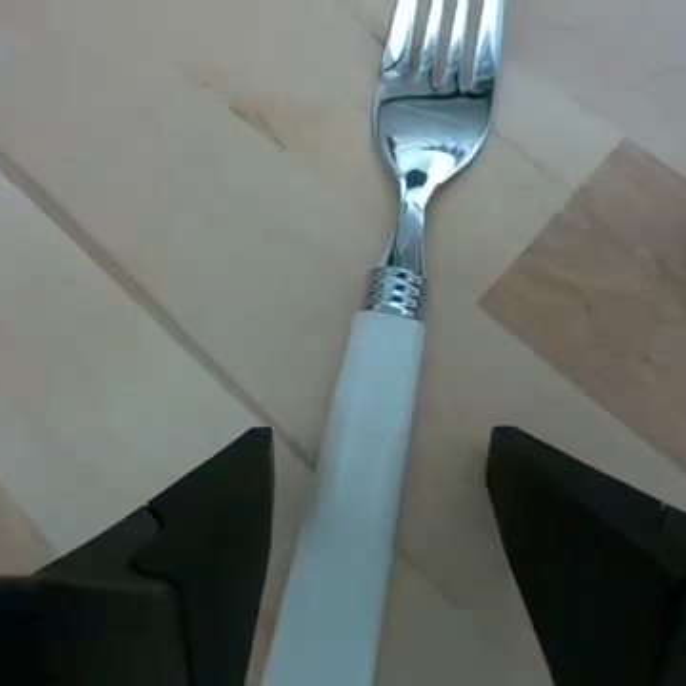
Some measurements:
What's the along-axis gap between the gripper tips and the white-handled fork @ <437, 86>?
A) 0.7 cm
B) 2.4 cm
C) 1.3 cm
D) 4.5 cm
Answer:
B
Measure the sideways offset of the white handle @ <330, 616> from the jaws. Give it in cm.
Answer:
Left by 0.9 cm.
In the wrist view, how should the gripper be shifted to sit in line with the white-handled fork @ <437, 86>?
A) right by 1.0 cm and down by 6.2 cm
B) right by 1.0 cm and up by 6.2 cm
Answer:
B
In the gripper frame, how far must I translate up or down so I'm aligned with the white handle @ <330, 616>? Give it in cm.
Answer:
Down by 1.3 cm.
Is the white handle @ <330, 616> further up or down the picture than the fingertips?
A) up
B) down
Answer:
B
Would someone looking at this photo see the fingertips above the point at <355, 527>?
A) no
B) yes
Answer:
B
